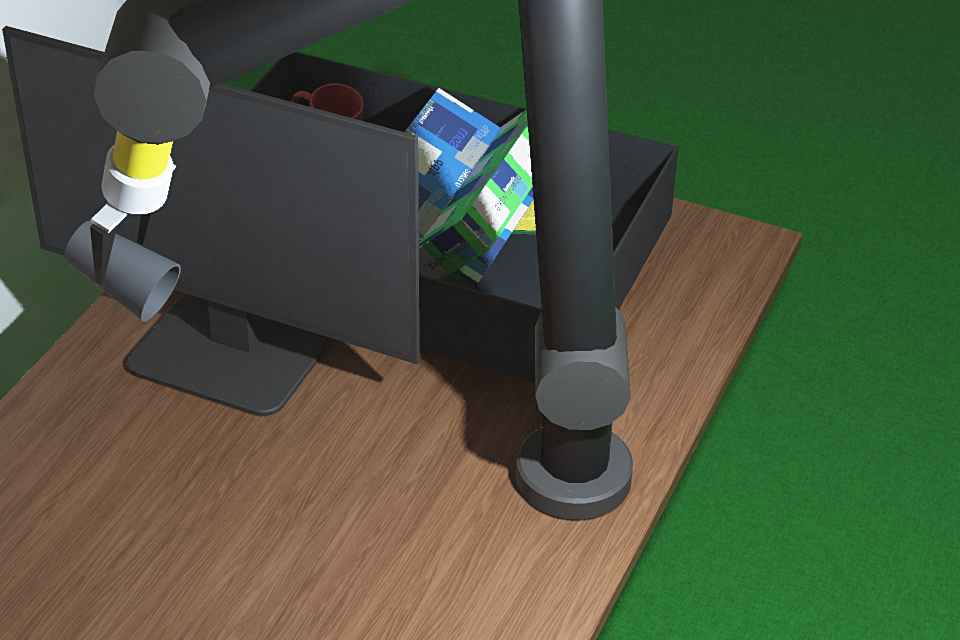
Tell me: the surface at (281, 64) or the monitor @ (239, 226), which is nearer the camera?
The monitor @ (239, 226)
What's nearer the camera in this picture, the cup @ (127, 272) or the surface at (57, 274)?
The cup @ (127, 272)
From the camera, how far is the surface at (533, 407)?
2.32m
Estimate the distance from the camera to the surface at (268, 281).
2.26m
